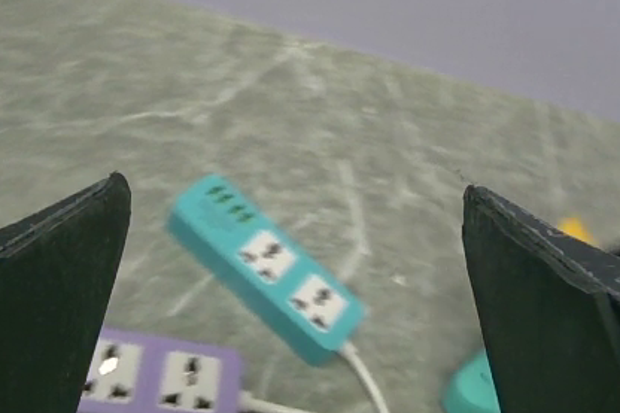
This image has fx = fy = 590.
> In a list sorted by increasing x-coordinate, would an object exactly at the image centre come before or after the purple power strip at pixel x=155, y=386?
after
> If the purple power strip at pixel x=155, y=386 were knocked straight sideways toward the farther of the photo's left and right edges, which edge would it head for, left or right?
right
